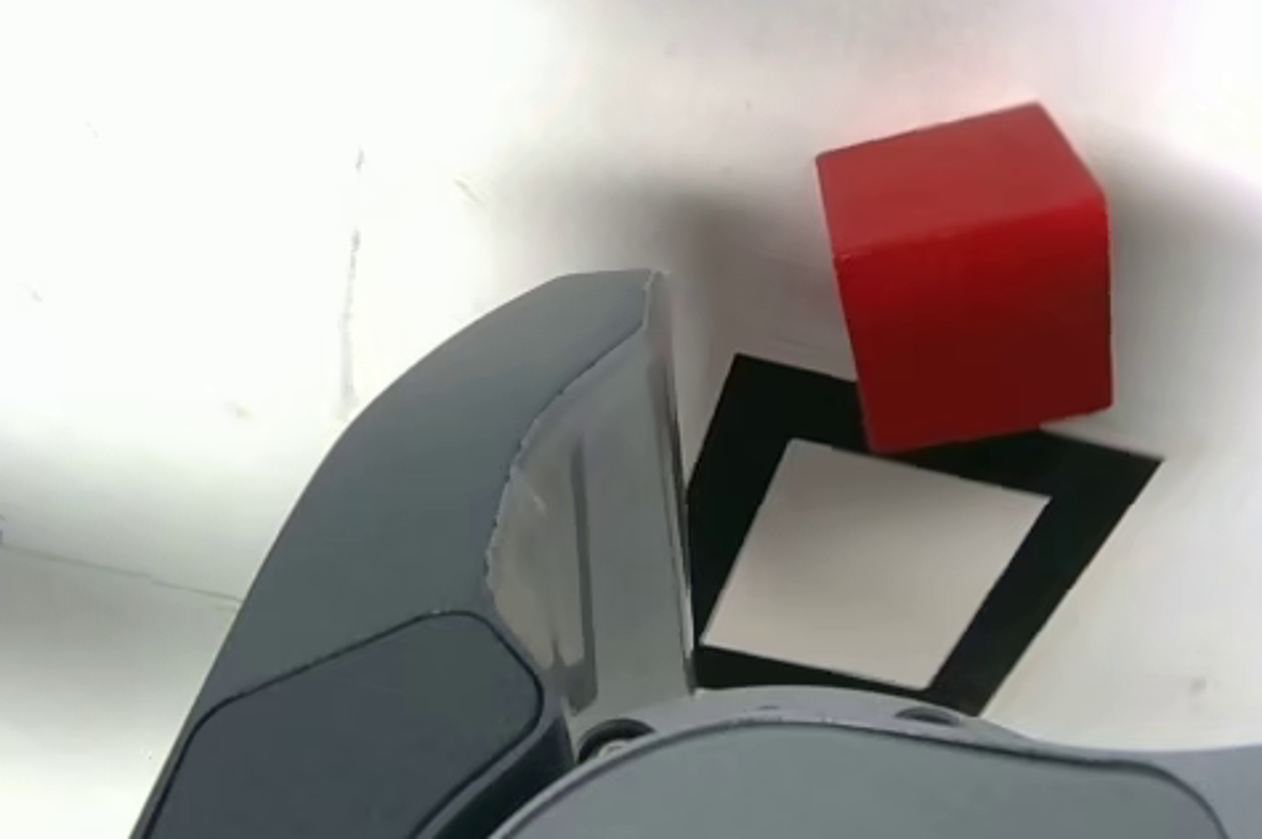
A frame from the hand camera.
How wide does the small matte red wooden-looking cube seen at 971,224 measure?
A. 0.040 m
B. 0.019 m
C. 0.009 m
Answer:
A
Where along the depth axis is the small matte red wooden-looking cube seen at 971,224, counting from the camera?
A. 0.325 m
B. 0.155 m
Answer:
B
